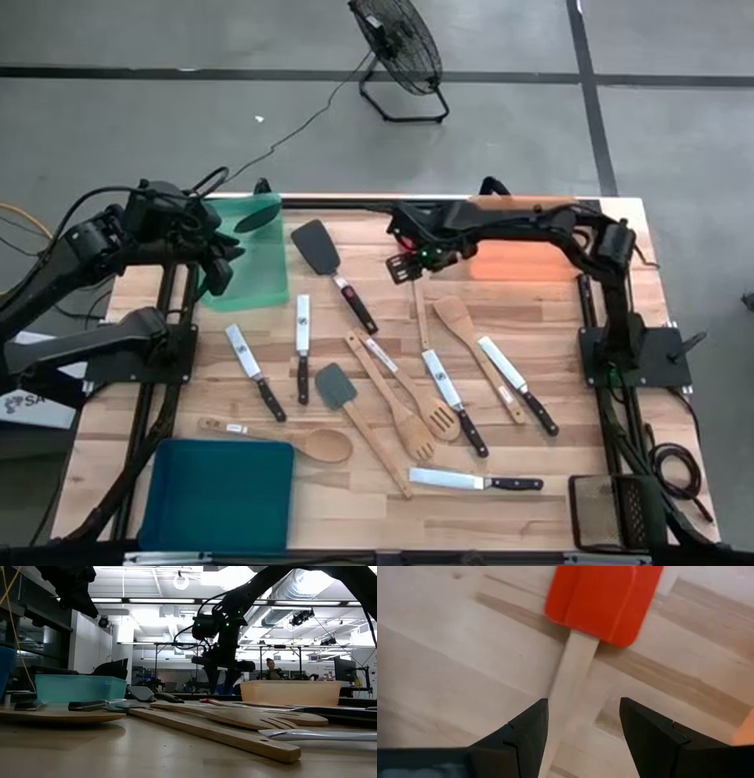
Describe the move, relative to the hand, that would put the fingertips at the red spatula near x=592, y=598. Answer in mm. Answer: 4 mm right; 57 mm up; 30 mm forward
